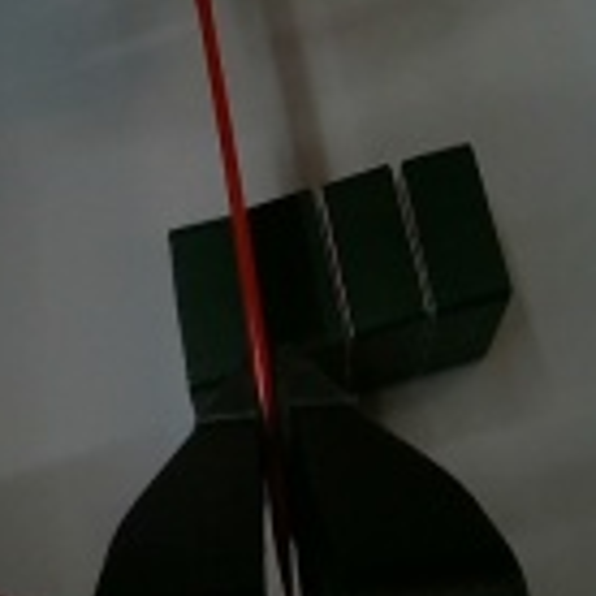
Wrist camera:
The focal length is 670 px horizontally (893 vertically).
1. Estimate how far from the lens the white board located at [589, 490] is. Use metres. Answer in JSON.
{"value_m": 0.19}
2. Work out whether the surface at [105, 49] or the surface at [576, 421] is the more distant one. Answer in JSON.
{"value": "surface at [105, 49]"}
3. How far from the camera would you say the surface at [468, 554] is, in metres? Answer in JSON.
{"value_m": 0.08}
4. Camera-to-surface at [589, 23] range, in metres? Answer in JSON.
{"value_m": 0.24}
5. Give me the depth of the surface at [161, 105]. Use metres. Answer in JSON.
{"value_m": 0.25}
6. Now determine: the surface at [209, 291] or the surface at [429, 15], which is farther from the camera? Answer in JSON.
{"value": "surface at [429, 15]"}
7. What distance is there between the surface at [589, 23] and the white board located at [589, 490], in metres? Answer in JSON.
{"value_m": 0.13}
